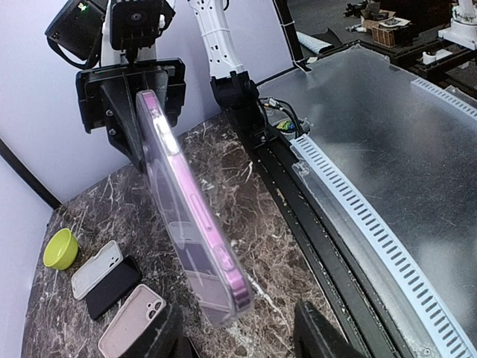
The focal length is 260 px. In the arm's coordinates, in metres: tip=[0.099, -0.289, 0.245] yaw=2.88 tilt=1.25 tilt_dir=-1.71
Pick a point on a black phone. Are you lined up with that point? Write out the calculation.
Black phone: pixel (124, 276)
Where the gripper would land if it went straight down: (238, 315)
Gap right in the picture ≈ -0.311 m
Gap up in the picture ≈ 0.160 m
Picture right, in the arm's axes = (cos(yaw), sin(yaw)) = (cos(2.88), sin(2.88)) = (-0.966, 0.259)
Picture up, in the arm's axes = (-sin(yaw), cos(yaw)) = (-0.259, -0.966)
Move = gap right × picture right + gap up × picture up = -0.311 × (-0.966, 0.259) + 0.160 × (-0.259, -0.966) = (0.259, -0.235) m
Goal = tip + move = (0.099, -0.289) + (0.259, -0.235) = (0.358, -0.524) m
Length of the move = √(0.259² + (-0.235)²) = 0.350 m
Lined up (within 0.02 m)? 0.350 ≥ 0.02, so no
